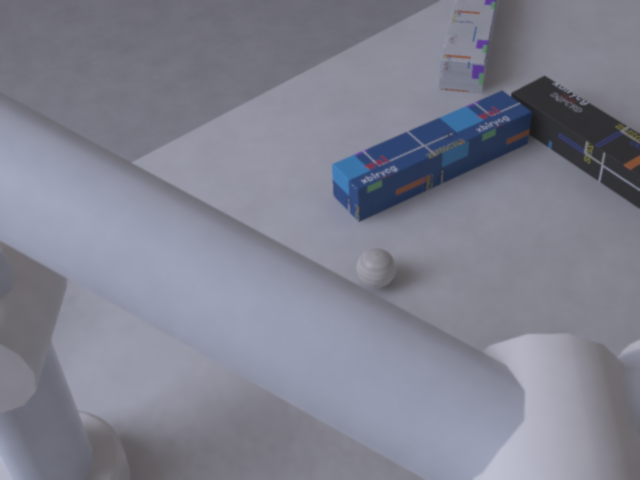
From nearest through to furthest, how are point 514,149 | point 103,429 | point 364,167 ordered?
point 103,429 < point 364,167 < point 514,149

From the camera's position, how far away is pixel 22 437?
593 mm

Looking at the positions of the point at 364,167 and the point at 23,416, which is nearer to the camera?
the point at 23,416

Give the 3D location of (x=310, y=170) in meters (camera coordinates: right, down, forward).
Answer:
(-0.009, -0.067, 0.929)

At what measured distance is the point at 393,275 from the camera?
80.2 cm

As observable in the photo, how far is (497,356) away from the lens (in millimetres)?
387

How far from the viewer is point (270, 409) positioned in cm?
73.0

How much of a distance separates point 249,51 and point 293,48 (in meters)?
0.107

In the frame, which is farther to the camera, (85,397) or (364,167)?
(364,167)

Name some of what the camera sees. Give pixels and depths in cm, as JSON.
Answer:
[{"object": "box", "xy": [430, 155], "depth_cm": 87.4}]

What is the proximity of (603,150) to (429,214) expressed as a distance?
169 mm

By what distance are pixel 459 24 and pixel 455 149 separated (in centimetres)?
21.0

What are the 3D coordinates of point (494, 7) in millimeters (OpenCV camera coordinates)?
(191, -255, 1053)

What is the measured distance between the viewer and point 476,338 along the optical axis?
0.770 metres

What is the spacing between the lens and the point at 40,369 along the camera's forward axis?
0.544m

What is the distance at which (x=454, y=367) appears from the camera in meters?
0.369

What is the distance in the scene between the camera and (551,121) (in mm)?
914

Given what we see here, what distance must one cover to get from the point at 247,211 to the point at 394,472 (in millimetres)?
306
